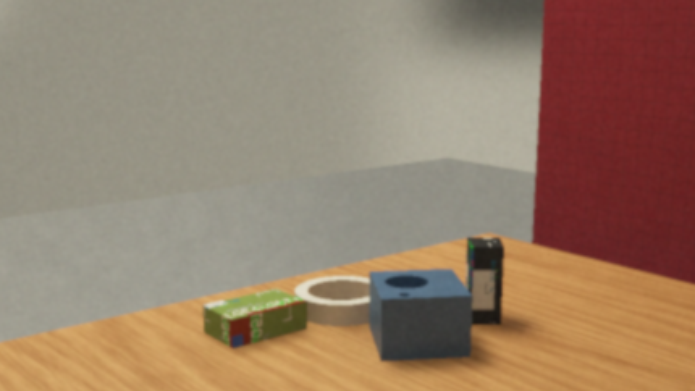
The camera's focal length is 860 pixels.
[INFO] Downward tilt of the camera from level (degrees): 11 deg
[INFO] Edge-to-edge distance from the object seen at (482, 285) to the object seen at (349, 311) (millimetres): 85 millimetres
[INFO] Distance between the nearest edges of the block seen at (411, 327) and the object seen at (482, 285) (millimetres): 17 millimetres
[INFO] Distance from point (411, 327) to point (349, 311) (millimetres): 113 millimetres
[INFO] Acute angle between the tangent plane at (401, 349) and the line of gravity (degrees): 0 deg
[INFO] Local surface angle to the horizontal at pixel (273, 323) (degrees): 90 deg
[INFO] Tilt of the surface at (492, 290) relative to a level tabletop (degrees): 90 deg
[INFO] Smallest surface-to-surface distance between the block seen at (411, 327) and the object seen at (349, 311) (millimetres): 14 millimetres
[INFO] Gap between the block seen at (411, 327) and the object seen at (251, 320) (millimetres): 65 millimetres
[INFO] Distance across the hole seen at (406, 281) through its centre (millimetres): 43 millimetres
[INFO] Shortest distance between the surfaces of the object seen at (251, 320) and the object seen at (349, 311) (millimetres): 13 millimetres
